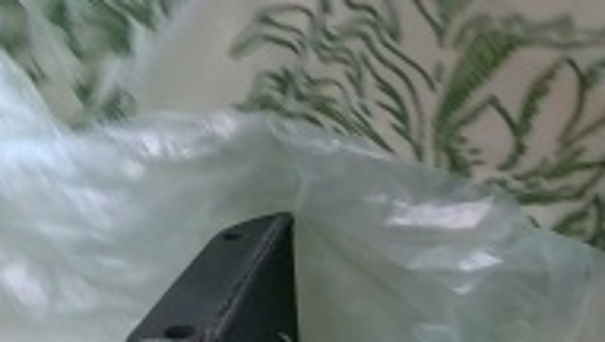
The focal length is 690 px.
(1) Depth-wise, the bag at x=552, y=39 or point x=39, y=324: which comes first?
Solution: the bag at x=552, y=39
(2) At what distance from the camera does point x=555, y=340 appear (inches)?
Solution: 4.0 in
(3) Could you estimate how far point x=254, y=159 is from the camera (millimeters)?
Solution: 108 mm
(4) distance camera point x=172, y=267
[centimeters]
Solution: 11.5 cm
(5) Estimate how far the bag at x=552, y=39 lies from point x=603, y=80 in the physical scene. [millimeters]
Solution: 8 mm
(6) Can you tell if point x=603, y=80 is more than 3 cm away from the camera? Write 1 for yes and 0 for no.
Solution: 1
